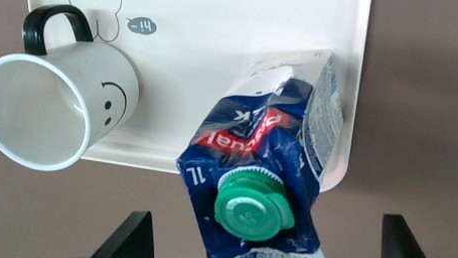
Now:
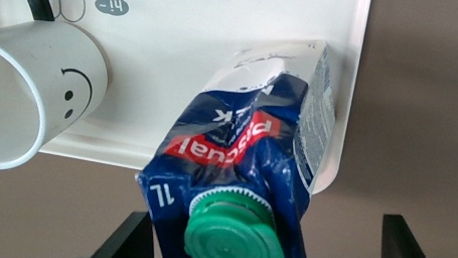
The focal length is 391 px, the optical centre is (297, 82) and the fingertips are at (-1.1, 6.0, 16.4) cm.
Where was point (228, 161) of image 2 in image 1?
[247, 150]
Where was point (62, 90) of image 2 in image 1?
[103, 100]
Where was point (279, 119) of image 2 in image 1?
[288, 114]
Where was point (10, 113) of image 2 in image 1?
[57, 122]
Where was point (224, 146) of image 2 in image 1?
[244, 138]
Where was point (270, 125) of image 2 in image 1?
[280, 118]
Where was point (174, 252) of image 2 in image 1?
[207, 220]
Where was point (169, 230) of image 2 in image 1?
[202, 202]
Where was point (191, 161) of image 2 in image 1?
[218, 150]
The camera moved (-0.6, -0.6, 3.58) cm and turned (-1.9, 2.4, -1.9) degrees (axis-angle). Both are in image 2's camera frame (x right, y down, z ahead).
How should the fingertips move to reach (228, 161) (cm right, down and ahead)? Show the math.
Same point in image 1: (247, 150)
Lens distortion: small
With the camera's turn undone = (247, 150) rotated by (1.9, -2.4, 1.9) degrees = (229, 135)
Parallax in y = 135 − 161 = -26 px
Pixels from centre = 135 − 82 = 53 px
Depth = (focal length × move down − pixels from centre × move ahead) ÷ parallax = (391 × (-0.6) − 53 × 3.58) ÷ (-26) = (-234.6 − 189.74) ÷ (-26) = -424.34 ÷ (-26) = 16.3 cm
Right of the camera = (x − centre x) × depth ÷ focal length = (228 − 297) × 16.3 ÷ 391 = -2.9 cm
Down from the camera = (y − centre y) × depth ÷ focal length = (161 − 82) × 16.3 ÷ 391 = 3.3 cm
Offset = (right, down, depth) − fingertips = (-2.9, 3.3, 16.3) − (-1.1, 6.0, 16.4) = (-1.8, -2.7, -0.1) cm
Between the fingers? no
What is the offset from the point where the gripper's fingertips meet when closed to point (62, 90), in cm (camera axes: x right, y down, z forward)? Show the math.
Same point in image 1: (103, 100)
Lens distortion: small
With the camera's turn undone = (103, 100) rotated by (1.9, -2.4, 1.9) degrees = (82, 80)
Parallax in x = 82 − 62 = 20 px
Pixels from centre = 82 − 297 = -215 px
Depth = (focal length × move right − pixels from centre × move ahead) ÷ parallax = (391 × (-0.6) − (-215) × 3.58) ÷ 20 = (-234.6 − (-769.7)) ÷ 20 = 535.1 ÷ 20 = 26.8 cm
Right of the camera ≈ -16.3 cm
Down from the camera ≈ 0.6 cm
Offset = (right, down, depth) − fingertips = (-16.3, 0.6, 26.8) − (-1.1, 6.0, 16.4) = (-15.2, -5.4, 10.4) cm
Between the fingers? no
